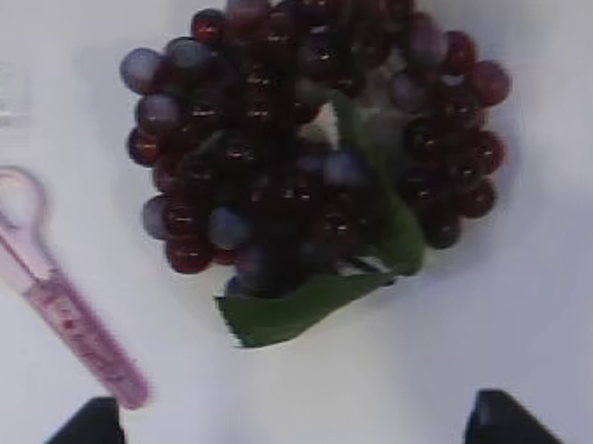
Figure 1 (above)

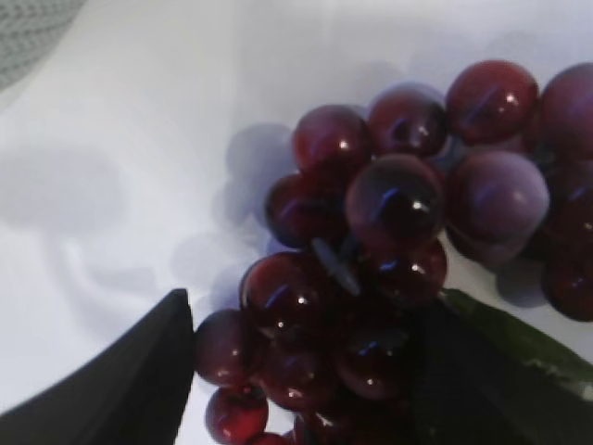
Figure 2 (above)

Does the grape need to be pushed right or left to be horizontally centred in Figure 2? Left.
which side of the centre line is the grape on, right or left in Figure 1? Left.
